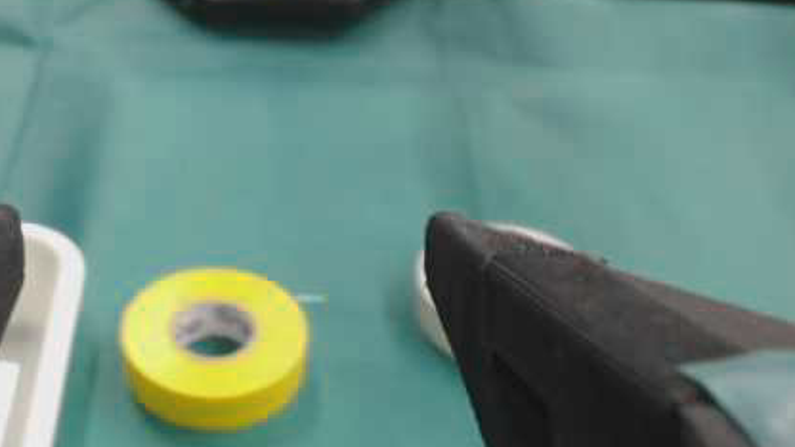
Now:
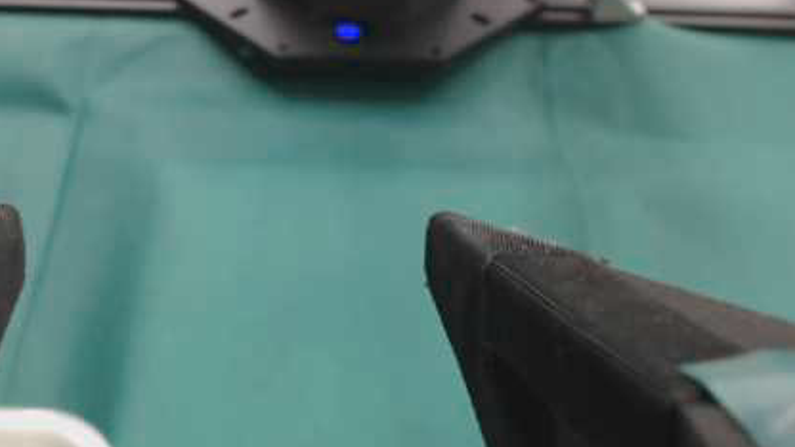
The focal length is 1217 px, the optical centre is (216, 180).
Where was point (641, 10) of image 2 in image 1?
out of view
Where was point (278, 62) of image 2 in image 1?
[213, 4]
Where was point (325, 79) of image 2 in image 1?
[253, 21]
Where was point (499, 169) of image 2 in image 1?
[397, 83]
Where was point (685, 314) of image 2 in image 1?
on the gripper
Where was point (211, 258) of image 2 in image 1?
[156, 144]
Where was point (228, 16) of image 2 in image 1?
out of view
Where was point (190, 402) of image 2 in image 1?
[139, 239]
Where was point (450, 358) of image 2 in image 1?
[353, 208]
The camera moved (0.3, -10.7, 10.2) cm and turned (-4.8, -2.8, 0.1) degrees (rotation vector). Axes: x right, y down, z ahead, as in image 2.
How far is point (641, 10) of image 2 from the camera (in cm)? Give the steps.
In image 1: out of view, so can't triangulate
Depth by eye ≈ 65.9 cm
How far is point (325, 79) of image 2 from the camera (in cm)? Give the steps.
In image 1: (253, 21)
Lens distortion: small
With the camera's turn undone = (253, 21) rotated by (4.8, 2.8, -0.1) degrees = (313, -85)
Shift in y = -85 − 79 = -164 px
Pixels from centre = -85 − 180 = -265 px
Depth = (focal length × move down − pixels from centre × move ahead) ÷ shift = (1217 × (-10.7) − (-265) × 10.2) ÷ (-164) = (-13021.9 − (-2703)) ÷ (-164) = -10318.9 ÷ (-164) = 62.9 cm
